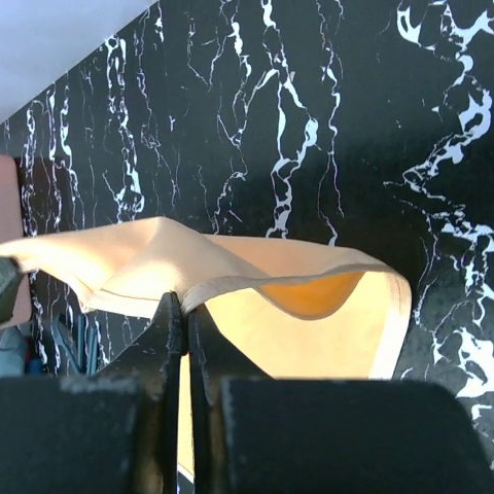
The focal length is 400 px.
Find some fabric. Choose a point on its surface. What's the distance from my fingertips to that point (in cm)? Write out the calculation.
Where the fingertips would meet: pixel (185, 304), depth ≈ 14.9 cm
Fabric: pixel (336, 324), depth ≈ 29.6 cm
Ahead = object depth - fingertip depth = 29.6 - 14.9 = 14.7 cm
Right of the fingertips ≈ 10.9 cm
Down from the fingertips ≈ 3.5 cm
Distance = √(ahead² + right² + down²) = √(14.7² + 10.9² + 3.5²) = 18.6 cm
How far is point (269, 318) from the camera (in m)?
0.32
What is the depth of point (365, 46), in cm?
27.7
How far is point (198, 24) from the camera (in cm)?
38.2
